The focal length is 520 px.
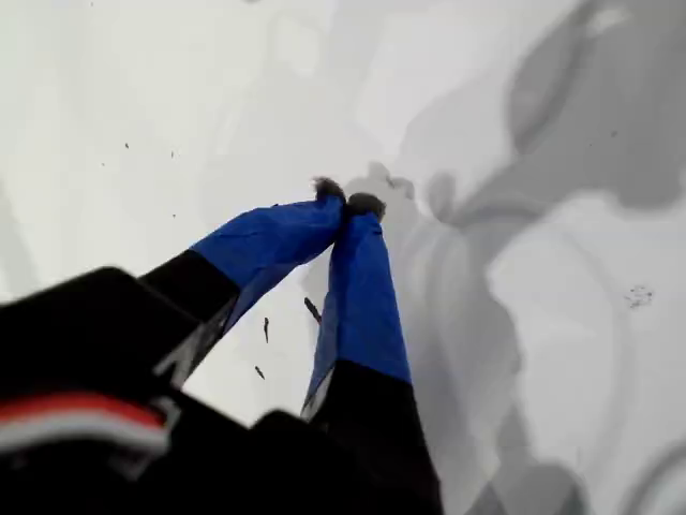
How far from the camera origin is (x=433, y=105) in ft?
0.590

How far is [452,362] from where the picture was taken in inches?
7.58

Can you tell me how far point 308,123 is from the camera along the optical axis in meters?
0.210

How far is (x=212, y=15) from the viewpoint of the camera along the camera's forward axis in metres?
0.231

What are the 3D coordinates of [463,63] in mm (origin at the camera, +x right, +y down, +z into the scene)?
(40, -63, 171)

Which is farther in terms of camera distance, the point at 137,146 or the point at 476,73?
the point at 137,146

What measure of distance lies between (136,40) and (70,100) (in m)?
0.068

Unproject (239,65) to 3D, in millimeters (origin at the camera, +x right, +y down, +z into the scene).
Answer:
(-43, -82, 227)

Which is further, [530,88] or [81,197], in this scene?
[81,197]

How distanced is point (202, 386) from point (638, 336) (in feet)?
0.662

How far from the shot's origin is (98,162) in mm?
293

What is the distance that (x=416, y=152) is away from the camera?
0.610ft

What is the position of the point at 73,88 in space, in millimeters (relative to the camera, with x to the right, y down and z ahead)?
(-150, -95, 298)

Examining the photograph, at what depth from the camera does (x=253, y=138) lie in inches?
8.94

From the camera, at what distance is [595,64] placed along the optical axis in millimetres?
154

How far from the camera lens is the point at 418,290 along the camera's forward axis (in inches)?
7.61

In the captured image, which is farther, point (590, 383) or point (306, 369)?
point (306, 369)

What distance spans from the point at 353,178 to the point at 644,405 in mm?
122

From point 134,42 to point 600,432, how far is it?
264mm

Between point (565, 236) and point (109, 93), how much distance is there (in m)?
0.237

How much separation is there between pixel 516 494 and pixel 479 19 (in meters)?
0.161
